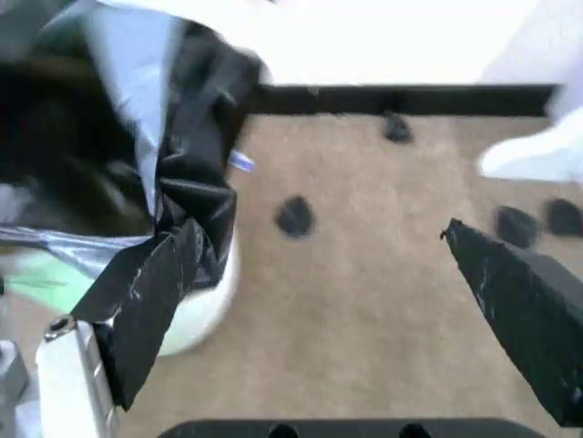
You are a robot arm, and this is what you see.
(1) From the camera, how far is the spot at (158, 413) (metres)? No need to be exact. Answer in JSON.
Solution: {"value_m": 0.37}
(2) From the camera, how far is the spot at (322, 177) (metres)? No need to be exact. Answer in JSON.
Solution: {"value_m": 0.50}
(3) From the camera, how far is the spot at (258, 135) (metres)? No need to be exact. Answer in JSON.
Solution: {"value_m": 0.56}
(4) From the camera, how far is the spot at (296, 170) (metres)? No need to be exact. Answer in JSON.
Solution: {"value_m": 0.51}
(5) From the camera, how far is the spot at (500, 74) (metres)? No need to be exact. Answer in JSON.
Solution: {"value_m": 0.47}
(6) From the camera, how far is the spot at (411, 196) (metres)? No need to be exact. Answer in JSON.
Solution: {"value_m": 0.47}
